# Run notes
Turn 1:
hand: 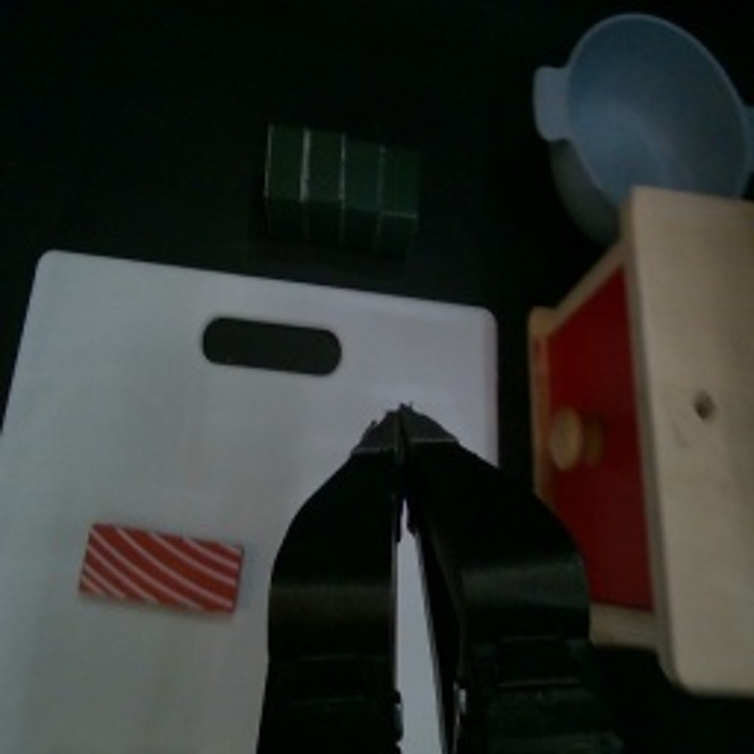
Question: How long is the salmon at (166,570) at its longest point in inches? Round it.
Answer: 3 in

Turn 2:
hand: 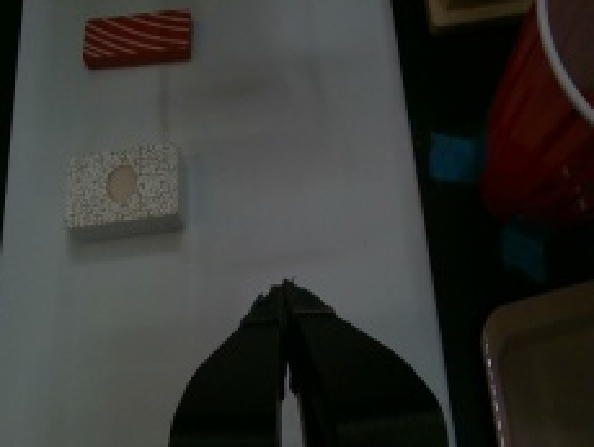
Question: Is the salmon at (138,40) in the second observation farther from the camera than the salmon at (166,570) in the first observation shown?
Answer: Yes

